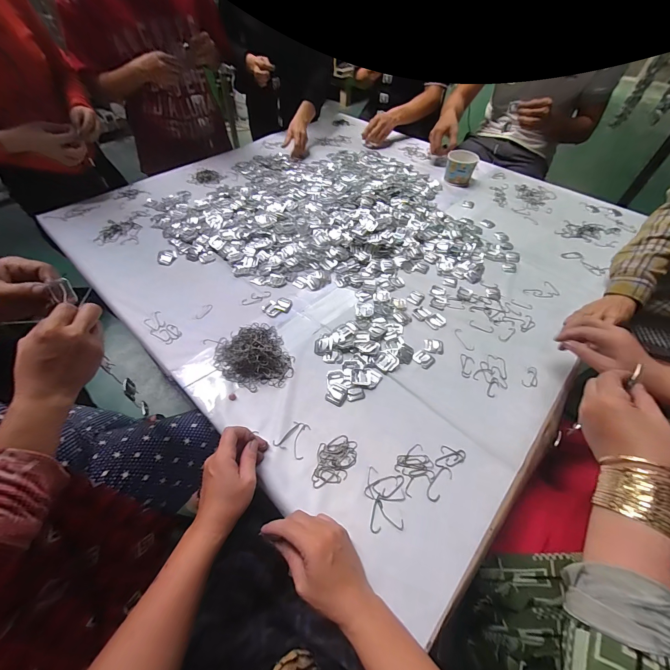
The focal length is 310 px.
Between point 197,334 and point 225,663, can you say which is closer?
point 225,663

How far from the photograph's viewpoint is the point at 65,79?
908mm

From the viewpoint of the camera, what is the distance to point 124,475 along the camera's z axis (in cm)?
47.5

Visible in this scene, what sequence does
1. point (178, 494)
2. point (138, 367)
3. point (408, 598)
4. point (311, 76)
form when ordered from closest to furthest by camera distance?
point (408, 598) < point (178, 494) < point (311, 76) < point (138, 367)

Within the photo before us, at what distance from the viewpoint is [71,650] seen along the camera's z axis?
1.347ft

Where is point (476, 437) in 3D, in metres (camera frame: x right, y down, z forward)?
(0.216, 0.156, 0.470)

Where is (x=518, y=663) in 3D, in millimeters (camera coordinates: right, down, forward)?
(229, 411, 384)

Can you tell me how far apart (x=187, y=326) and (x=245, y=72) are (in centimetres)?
127.8

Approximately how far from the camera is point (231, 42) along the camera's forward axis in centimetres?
120.3

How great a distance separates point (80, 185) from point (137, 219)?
10.28 inches

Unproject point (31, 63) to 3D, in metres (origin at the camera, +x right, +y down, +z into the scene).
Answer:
(-0.821, -0.734, 0.831)

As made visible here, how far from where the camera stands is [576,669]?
247mm

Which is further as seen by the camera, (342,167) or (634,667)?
(342,167)

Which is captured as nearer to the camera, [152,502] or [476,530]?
[476,530]

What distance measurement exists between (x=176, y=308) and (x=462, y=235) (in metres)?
0.700

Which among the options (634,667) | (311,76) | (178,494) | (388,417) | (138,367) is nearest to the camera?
(634,667)

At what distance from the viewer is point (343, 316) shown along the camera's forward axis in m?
0.621

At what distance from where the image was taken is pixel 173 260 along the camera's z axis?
2.408ft

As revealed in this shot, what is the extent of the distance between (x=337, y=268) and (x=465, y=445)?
443mm

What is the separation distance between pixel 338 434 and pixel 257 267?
1.410 feet

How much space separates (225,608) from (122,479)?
0.797 feet

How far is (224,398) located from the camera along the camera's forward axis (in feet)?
1.645

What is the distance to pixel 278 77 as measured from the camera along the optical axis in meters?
1.175
